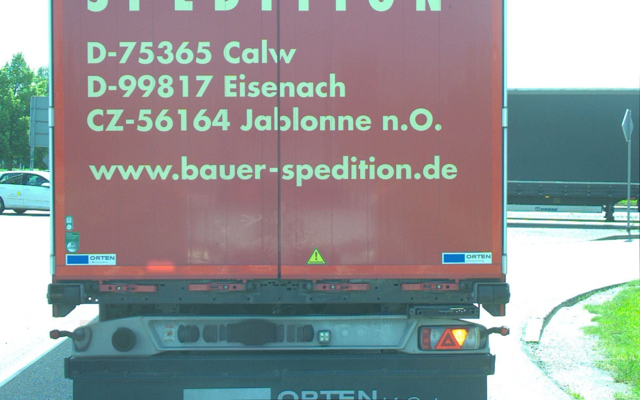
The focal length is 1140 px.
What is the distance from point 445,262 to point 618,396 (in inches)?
103

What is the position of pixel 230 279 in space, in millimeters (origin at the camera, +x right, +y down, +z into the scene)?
(-484, 461, 6345)

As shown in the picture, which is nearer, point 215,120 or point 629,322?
point 215,120

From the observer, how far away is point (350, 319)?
335 inches

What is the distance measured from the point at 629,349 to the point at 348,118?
534 centimetres

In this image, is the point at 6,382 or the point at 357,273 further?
the point at 6,382

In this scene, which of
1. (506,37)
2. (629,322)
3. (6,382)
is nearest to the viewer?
(506,37)

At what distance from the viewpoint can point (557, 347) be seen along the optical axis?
1056 centimetres

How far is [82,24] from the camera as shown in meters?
6.28

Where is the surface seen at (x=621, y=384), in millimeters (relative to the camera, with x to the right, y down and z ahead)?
(2385, 1467, 8960)

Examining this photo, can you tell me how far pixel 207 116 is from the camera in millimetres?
6399

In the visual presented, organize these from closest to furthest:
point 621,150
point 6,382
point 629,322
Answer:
point 6,382, point 629,322, point 621,150

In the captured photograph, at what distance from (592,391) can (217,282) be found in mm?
3598

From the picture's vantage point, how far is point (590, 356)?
10.3 metres

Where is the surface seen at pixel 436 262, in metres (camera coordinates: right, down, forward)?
(0.69, 0.38, 6.63)

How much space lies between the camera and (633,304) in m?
14.1

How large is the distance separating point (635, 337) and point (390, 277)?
217 inches

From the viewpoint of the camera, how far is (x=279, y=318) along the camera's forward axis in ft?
27.9

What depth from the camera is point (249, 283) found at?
647cm

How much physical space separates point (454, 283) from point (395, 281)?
0.33 meters

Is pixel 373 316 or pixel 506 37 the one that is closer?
pixel 506 37

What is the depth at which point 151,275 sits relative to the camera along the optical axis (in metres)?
6.29

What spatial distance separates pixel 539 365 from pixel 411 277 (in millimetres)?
3380
